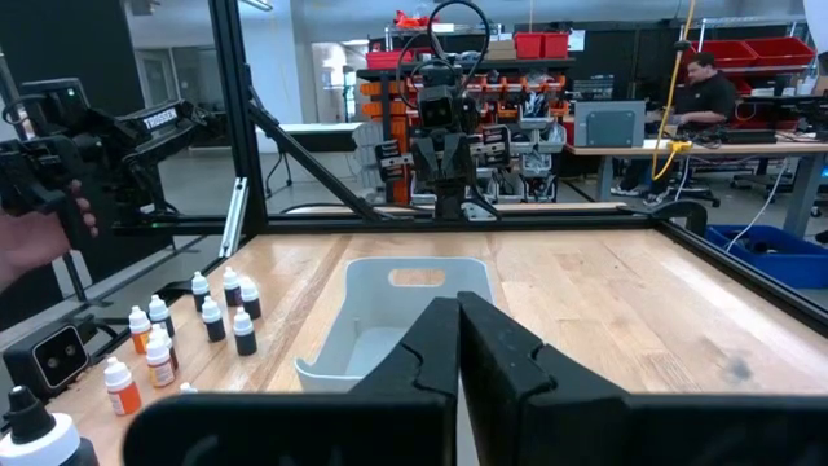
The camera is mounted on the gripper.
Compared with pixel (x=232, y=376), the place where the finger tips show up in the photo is higher.
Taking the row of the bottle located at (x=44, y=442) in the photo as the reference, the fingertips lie above it.
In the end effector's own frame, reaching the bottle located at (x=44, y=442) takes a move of 19.7 centimeters to the left, 11.6 centimeters down and 6.5 centimeters forward.
